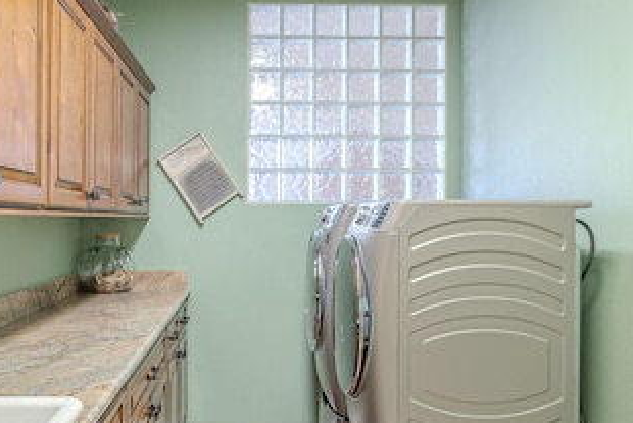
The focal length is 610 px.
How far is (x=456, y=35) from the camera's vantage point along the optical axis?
3.69 metres

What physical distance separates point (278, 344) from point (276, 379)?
0.67 ft

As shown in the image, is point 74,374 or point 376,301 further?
point 376,301

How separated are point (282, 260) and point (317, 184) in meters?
0.49

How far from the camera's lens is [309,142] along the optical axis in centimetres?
363

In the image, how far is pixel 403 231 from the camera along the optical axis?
2008mm

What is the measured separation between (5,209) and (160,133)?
211 centimetres

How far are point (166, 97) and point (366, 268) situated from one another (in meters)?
1.93

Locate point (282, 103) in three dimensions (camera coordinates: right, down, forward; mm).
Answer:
(-216, -638, 3612)

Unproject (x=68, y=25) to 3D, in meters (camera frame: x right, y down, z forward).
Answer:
(-0.82, -0.61, 1.92)

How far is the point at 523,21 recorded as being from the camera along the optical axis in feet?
9.50

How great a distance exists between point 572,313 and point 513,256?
279mm

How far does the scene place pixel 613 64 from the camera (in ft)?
7.27

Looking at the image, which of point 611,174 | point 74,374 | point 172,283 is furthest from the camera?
point 172,283

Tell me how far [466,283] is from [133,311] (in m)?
1.37

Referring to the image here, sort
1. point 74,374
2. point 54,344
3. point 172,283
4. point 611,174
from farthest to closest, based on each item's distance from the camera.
1. point 172,283
2. point 611,174
3. point 54,344
4. point 74,374

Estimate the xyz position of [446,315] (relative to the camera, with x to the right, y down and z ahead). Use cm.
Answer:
(41, 34, 204)

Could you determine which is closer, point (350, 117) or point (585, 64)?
point (585, 64)

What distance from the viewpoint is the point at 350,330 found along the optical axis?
2.27m

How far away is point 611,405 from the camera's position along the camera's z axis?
218cm

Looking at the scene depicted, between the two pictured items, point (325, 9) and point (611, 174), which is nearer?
point (611, 174)

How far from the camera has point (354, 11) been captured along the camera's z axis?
364 cm

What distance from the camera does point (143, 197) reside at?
10.8 ft
